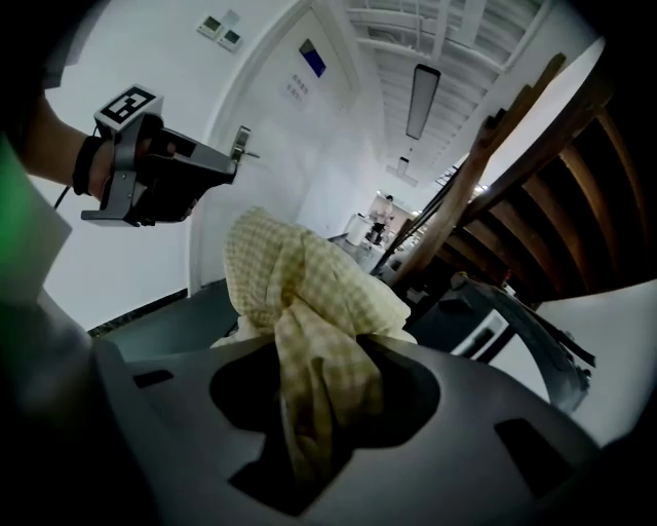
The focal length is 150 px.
Input: I need to know if point (203, 317) is closer than 50 cm to the camera. Reply YES or NO.
Output: NO.
Input: Where along the depth axis is point (323, 227), counting from the camera in cm? Digits only.
Output: 266.1
Input: What is the distance between the camera and point (389, 132) in cm? Digits only.
Output: 235.8
Input: Could you work out the distance between point (437, 334) and point (389, 132) in cm? Digits only.
Output: 333.7
